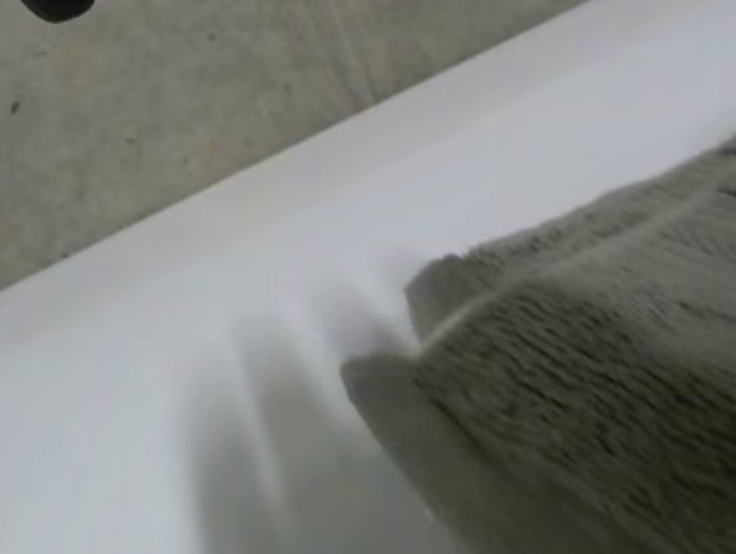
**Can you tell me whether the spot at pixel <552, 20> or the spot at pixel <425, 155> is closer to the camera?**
the spot at pixel <425, 155>

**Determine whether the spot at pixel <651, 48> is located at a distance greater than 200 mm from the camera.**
yes

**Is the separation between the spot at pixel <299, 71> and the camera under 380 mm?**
no

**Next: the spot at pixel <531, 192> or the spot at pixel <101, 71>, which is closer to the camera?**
the spot at pixel <531, 192>

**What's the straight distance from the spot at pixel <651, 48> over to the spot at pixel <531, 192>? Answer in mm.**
156 mm

